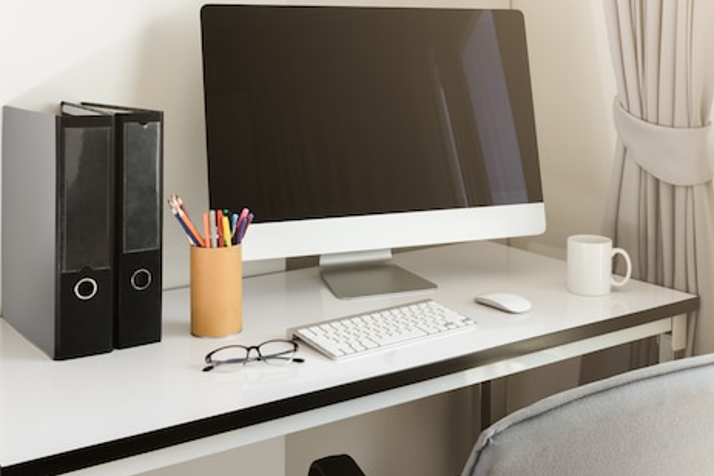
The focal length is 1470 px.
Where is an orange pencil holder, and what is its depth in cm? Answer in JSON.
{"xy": [215, 291], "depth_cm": 210.3}
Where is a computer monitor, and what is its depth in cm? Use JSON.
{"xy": [370, 131], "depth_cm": 234.2}
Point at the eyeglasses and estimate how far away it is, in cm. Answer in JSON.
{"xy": [252, 353], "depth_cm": 204.4}
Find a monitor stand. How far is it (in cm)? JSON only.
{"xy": [369, 274], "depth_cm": 240.7}
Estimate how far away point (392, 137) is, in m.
2.361
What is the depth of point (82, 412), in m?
1.844
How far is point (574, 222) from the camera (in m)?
2.769
